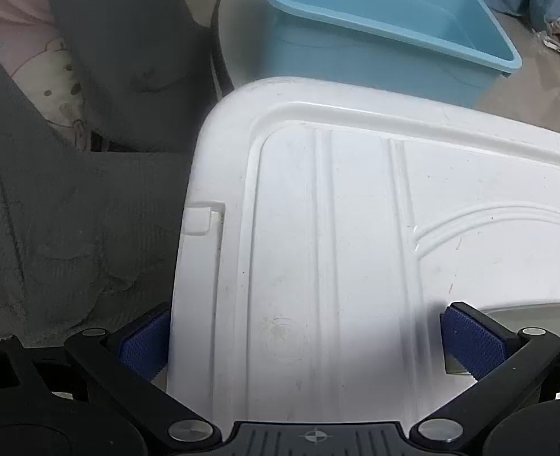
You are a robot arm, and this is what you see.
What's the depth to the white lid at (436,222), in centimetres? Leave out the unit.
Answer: 17.3
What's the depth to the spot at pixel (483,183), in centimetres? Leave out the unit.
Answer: 18.8
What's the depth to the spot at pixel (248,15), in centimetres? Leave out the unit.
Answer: 64.5
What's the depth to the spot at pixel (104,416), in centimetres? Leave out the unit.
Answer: 6.5
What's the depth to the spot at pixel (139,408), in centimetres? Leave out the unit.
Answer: 7.1
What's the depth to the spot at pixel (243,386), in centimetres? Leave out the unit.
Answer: 12.6
